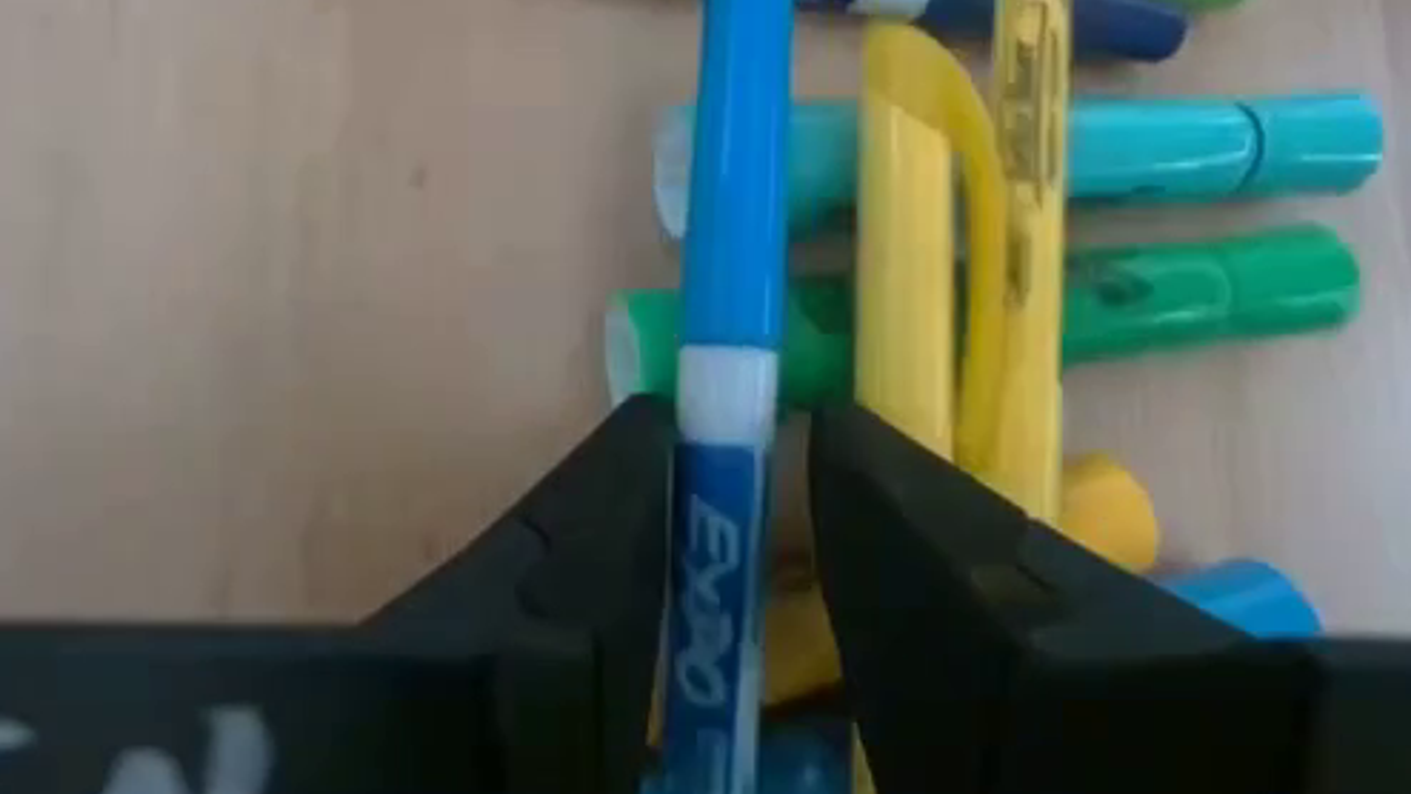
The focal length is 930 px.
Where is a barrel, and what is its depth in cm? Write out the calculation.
Position in the image: (709, 535)
Edge pixels: (679, 375), (779, 380)
Span in the image = √((779 − 679)² + (380 − 375)²) = 100 px
True span ≈ 1.1 cm
Depth = focal length × true span / span in the image = 930 × 1.1 / 100 = 10.2 cm
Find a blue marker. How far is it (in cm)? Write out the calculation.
Position in the image: (738, 158)
Edge pixels: (679, 373), (779, 379)
Span in the image = √((779 − 679)² + (379 − 373)²) = 100 px
True span ≈ 1.1 cm
Depth = focal length × true span / span in the image = 930 × 1.1 / 100 = 10.2 cm
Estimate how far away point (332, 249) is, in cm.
11.5
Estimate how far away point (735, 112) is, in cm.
10.5
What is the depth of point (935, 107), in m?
0.113
